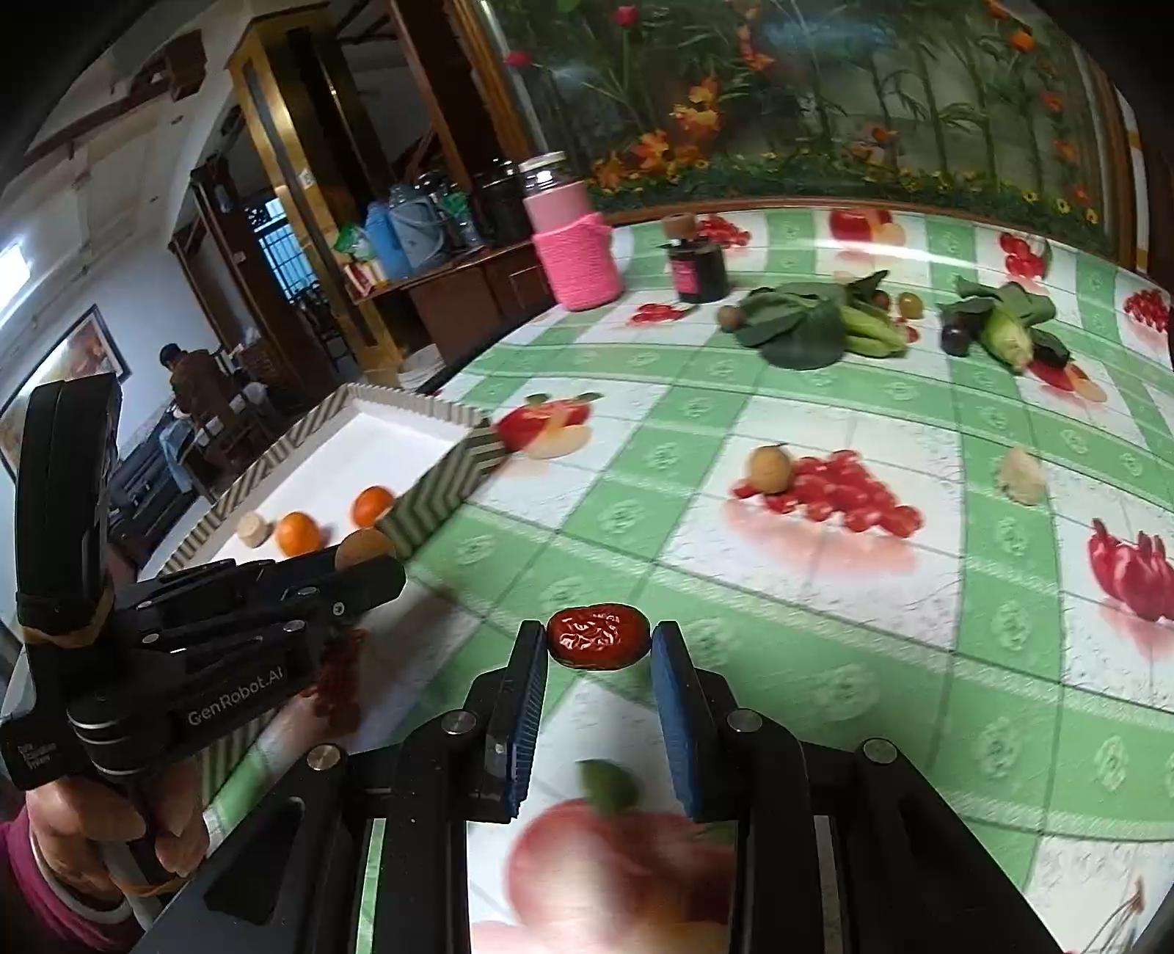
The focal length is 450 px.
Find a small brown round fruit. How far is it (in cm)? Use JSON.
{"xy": [768, 468], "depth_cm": 19.7}
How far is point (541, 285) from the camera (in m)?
1.37
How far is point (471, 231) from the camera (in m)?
1.35
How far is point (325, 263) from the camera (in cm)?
167.5
